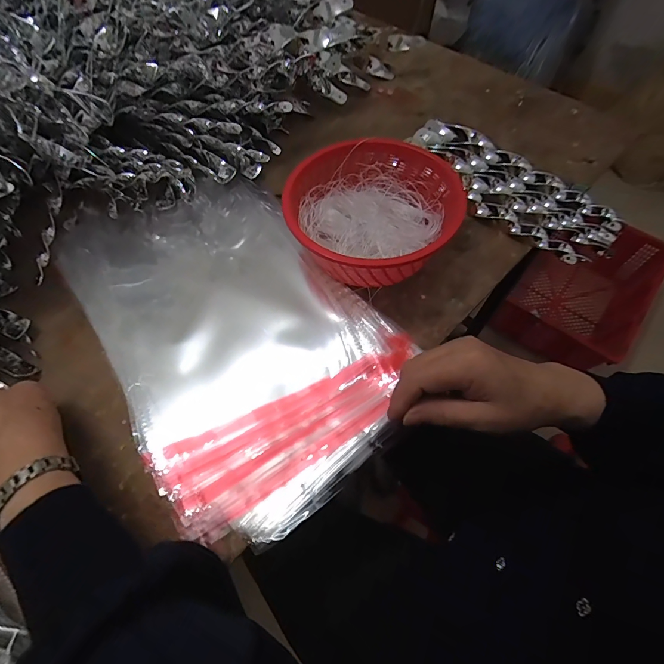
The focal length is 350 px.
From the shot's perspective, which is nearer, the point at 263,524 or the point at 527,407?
the point at 527,407

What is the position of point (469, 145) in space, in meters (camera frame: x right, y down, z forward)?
(0.190, -0.259, 0.500)

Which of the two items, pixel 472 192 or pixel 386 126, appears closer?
pixel 472 192

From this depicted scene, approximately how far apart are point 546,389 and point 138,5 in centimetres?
51.4

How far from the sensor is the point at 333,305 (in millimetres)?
382

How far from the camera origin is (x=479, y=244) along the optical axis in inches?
16.92

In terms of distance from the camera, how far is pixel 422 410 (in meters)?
0.26

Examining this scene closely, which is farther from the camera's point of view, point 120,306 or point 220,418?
point 120,306

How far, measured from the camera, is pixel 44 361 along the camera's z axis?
0.36 meters

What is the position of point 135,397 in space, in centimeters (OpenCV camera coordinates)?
(-18.5, 6.2, 33.1)

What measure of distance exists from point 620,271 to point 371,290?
124.6cm

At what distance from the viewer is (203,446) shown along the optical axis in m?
0.31

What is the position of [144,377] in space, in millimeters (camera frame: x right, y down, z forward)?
(-183, 45, 343)

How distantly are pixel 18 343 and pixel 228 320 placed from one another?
220mm

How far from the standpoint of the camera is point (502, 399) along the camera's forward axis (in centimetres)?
24.6

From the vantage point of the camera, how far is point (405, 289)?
1.331 feet

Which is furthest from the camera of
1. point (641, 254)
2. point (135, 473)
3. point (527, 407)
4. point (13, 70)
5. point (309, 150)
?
point (641, 254)

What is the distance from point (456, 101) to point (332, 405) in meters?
0.54

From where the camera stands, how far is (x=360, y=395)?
333mm

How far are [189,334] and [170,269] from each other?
12.0 cm

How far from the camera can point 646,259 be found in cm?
116.6

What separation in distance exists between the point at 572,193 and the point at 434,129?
20.6 cm

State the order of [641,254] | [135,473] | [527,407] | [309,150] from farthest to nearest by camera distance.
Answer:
[641,254], [309,150], [135,473], [527,407]
